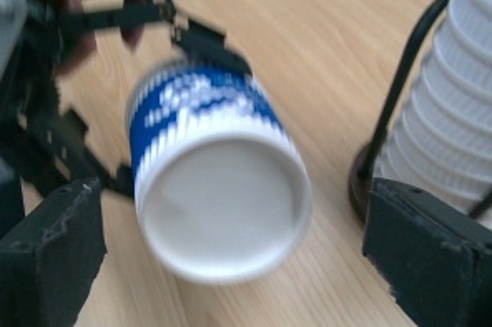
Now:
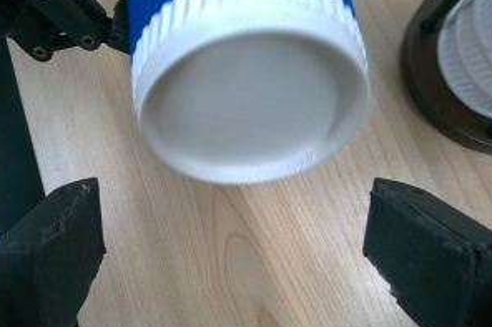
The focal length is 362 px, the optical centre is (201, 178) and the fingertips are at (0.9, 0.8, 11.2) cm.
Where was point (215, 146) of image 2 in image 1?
[201, 244]
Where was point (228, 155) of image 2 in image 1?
[212, 253]
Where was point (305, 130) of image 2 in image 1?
[271, 231]
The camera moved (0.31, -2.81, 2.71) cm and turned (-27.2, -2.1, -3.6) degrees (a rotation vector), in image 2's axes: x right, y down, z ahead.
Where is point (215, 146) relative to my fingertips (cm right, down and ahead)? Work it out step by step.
In image 1: (201, 244)
Lens distortion: small
With the camera's turn undone = (201, 244) rotated by (27.2, 2.1, 3.6) degrees = (216, 69)
Shift in y = 69 - 146 = -77 px
Pixels from centre = 69 - 178 = -109 px
Depth = (focal length * move down - pixels from centre * move ahead) / shift = (362 * (-2.81) - (-109) * 2.71) / (-77) = (-1017.22 - (-295.39)) / (-77) = -721.83 / (-77) = 9.4 cm
Right of the camera = (x - centre x) * depth / focal length = (215 - 201) * 9.4 / 362 = 0.4 cm
Down from the camera = (y - centre y) * depth / focal length = (146 - 178) * 9.4 / 362 = -0.8 cm
From the fingertips = (right, down, depth) - fingertips = (0.4, -0.8, 9.4) - (0.9, 0.8, 11.2) = (-0.5, -1.6, -1.8) cm
Is that point where the fingertips would close? no
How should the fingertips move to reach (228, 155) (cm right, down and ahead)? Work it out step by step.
In image 1: (212, 253)
Lens distortion: small
With the camera's turn undone = (212, 253) rotated by (27.2, 2.1, 3.6) degrees = (227, 79)
Shift in y = 79 - 155 = -76 px
Pixels from centre = 79 - 178 = -99 px
Depth = (focal length * move down - pixels from centre * move ahead) / shift = (362 * (-2.81) - (-99) * 2.71) / (-76) = (-1017.22 - (-268.29)) / (-76) = -748.93 / (-76) = 9.9 cm
Right of the camera = (x - centre x) * depth / focal length = (228 - 201) * 9.9 / 362 = 0.7 cm
Down from the camera = (y - centre y) * depth / focal length = (155 - 178) * 9.9 / 362 = -0.6 cm
From the fingertips = (right, down, depth) - fingertips = (0.7, -0.6, 9.9) - (0.9, 0.8, 11.2) = (-0.2, -1.4, -1.3) cm
Is that point where the fingertips would close? maybe
